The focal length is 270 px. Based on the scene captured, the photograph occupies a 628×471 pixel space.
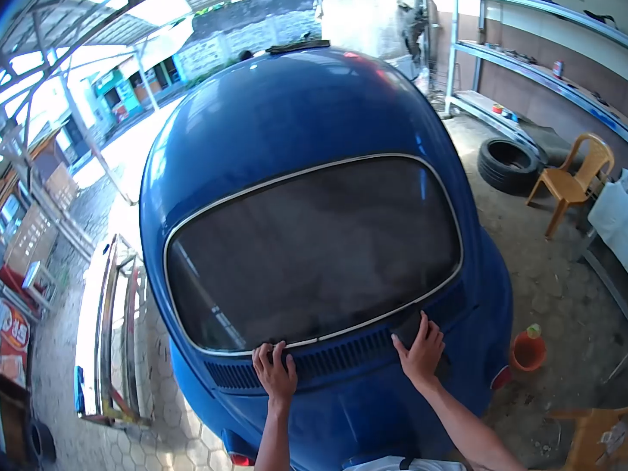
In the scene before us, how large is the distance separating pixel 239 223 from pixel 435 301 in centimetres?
59.2

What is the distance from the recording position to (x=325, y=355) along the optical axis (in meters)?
0.561

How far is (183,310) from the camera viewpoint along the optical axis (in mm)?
836

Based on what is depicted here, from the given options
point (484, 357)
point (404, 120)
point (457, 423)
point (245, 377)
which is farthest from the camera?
point (404, 120)

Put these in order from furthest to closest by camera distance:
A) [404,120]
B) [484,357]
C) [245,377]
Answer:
[404,120], [484,357], [245,377]

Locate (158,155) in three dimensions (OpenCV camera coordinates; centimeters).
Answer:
(-62.0, -31.4, 88.1)

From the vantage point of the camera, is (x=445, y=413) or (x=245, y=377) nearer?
(x=445, y=413)

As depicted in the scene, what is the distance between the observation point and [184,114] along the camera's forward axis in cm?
113.8

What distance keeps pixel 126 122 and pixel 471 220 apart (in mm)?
8993

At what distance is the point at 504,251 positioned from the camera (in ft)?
5.043

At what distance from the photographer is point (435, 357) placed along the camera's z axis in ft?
1.646

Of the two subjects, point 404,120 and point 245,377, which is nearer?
point 245,377

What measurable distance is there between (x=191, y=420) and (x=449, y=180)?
199.1 centimetres

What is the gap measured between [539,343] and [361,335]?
54.47 inches

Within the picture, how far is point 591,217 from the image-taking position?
108.5 cm

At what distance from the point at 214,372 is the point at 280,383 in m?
0.252

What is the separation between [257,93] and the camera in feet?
4.687

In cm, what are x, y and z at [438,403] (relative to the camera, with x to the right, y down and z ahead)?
(23.3, 33.2, 39.8)

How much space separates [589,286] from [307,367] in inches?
80.59

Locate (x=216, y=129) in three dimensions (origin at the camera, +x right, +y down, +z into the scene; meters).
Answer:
(-0.477, -0.500, 1.132)

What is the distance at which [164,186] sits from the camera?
824 millimetres

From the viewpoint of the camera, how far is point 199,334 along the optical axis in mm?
856
